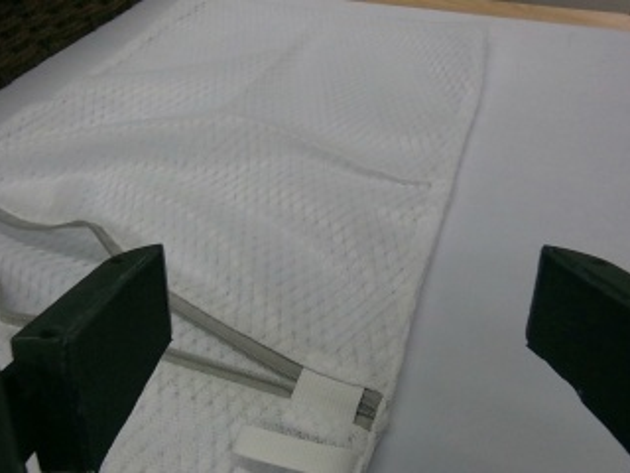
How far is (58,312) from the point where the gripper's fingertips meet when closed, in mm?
67

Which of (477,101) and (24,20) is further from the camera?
(24,20)

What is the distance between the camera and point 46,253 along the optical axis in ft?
0.662

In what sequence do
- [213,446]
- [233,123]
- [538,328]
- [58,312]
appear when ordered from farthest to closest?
[233,123]
[213,446]
[538,328]
[58,312]

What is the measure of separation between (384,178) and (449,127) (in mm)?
64

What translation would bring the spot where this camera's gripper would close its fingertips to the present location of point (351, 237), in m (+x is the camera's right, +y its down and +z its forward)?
(0.010, -0.006, 0.093)

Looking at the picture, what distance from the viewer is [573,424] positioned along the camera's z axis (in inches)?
5.77

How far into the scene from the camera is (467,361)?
0.163 metres

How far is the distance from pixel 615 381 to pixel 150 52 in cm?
36.9

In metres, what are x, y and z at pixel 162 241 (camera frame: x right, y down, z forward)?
(-0.073, 0.002, 0.205)

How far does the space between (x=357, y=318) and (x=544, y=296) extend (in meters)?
0.094

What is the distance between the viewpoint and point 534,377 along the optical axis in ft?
0.520

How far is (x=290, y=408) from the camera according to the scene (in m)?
0.152

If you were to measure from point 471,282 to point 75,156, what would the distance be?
0.754ft

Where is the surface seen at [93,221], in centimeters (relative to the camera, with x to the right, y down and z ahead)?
(-11.2, -0.7, 21.5)

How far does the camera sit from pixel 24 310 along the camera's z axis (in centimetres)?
18.0

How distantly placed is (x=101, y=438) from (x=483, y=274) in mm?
165

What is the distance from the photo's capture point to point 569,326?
8.4 cm

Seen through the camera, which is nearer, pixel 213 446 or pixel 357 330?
pixel 213 446

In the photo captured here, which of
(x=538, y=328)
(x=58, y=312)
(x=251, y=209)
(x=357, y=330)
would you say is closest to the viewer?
(x=58, y=312)

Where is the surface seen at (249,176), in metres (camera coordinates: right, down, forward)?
(-0.036, -0.033, 0.235)

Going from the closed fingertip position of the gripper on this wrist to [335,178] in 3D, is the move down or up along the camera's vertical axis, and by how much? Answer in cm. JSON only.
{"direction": "up", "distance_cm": 3.8}

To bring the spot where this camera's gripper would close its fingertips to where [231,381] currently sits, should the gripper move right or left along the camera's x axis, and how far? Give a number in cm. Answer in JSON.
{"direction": "left", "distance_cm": 3.9}

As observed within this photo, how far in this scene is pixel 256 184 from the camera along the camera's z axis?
0.758ft

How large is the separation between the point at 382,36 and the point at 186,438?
12.58 inches

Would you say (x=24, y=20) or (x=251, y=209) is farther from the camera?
(x=24, y=20)

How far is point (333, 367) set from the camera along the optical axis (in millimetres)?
162
